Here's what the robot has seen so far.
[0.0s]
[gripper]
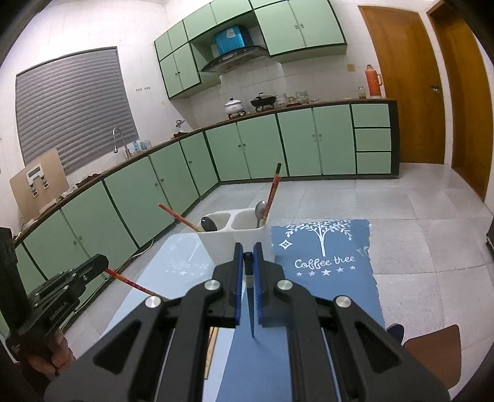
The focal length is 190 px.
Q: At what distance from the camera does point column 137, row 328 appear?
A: Its depth is about 0.05 m.
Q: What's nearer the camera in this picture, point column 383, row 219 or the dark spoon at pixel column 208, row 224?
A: Looks like the dark spoon at pixel column 208, row 224.
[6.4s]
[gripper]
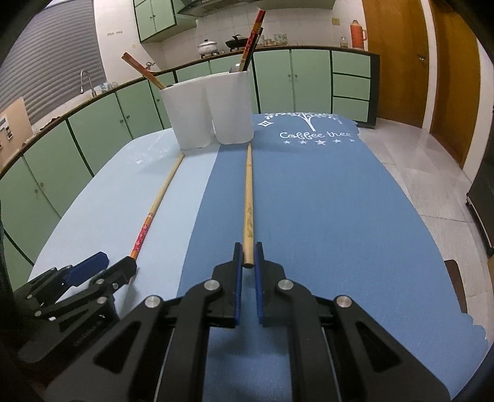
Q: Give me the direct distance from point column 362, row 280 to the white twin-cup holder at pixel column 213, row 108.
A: It comes to 0.30 m.
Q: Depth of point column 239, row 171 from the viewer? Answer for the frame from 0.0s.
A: That's 2.26 m.
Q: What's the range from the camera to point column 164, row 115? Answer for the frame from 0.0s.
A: Maybe 2.21 m.
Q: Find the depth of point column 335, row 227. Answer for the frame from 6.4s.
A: Looks like 0.16 m.
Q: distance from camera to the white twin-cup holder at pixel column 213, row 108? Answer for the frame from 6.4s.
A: Approximately 0.27 m.
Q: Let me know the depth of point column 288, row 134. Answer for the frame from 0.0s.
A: The camera is 1.76 m from point column 288, row 134.
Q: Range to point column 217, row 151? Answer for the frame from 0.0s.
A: Roughly 2.24 m from the viewpoint.
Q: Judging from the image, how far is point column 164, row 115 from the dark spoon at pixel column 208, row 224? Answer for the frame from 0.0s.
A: About 2.42 m apart.
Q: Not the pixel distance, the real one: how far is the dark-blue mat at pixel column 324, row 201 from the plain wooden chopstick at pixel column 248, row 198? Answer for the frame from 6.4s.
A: I get 0.08 m.
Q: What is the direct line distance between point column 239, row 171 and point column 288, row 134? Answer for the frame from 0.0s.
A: Roughly 0.77 m.
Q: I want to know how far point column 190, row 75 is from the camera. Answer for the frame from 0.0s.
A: Somewhere near 1.92 m.
